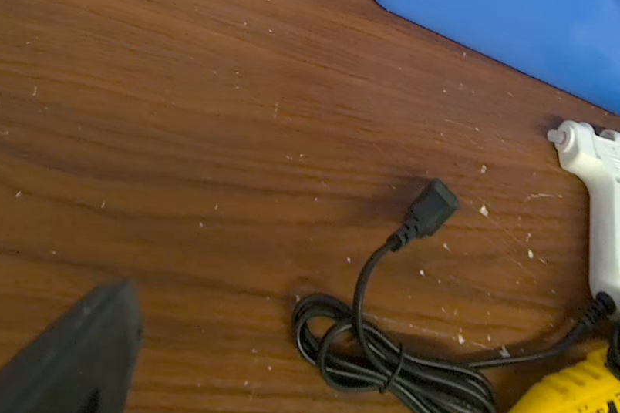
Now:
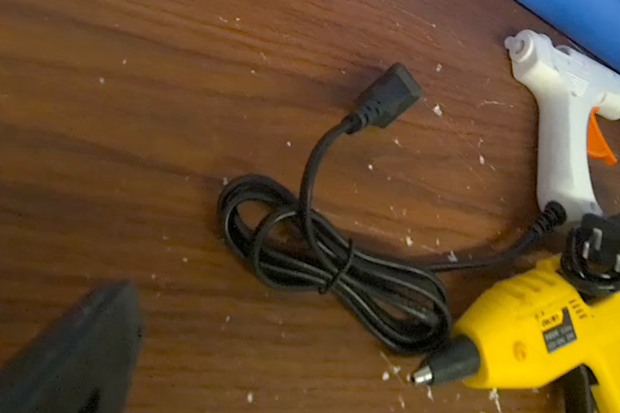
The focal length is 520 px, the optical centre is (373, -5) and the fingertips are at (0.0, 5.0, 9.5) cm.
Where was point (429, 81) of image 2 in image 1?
[474, 183]
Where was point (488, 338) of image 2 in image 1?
out of view
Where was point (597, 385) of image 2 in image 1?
out of view
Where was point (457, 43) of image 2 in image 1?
[501, 142]
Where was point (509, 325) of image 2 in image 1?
out of view
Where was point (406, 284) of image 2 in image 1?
[451, 384]
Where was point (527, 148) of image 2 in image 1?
[578, 237]
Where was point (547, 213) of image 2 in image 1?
[596, 303]
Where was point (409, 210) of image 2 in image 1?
[460, 310]
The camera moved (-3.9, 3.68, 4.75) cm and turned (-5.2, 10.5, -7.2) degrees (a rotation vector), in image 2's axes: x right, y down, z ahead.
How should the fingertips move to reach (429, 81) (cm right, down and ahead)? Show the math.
In image 1: (474, 183)
Lens distortion: small
Corrected for the turn = (474, 183) rotated by (5.2, -10.5, 7.2) degrees = (356, 134)
Disparity in x = 356 - 429 = -73 px
Pixels from centre = 356 - 373 = -17 px
Depth = (focal length * move right - pixels from centre * move ahead) / disparity = (520 * (-3.9) - (-17) * 4.75) / (-73) = (-2028 - (-80.75)) / (-73) = -1947.25 / (-73) = 26.7 cm
Right of the camera: about 2.8 cm
Down from the camera: about 4.1 cm
From the fingertips = (right, down, depth) - fingertips = (2.8, 4.1, 26.7) - (0.0, 5.0, 9.5) = (2.8, -0.9, 17.2) cm
Between the fingers? no
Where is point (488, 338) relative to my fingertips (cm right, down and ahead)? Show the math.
In image 1: out of view, so can't triangulate
Depth: about 19.0 cm
Right of the camera: about 4.2 cm
Down from the camera: about 11.7 cm
From the fingertips = (right, down, depth) - fingertips = (4.2, 11.7, 19.0) - (0.0, 5.0, 9.5) = (4.2, 6.7, 9.5) cm
Between the fingers? no
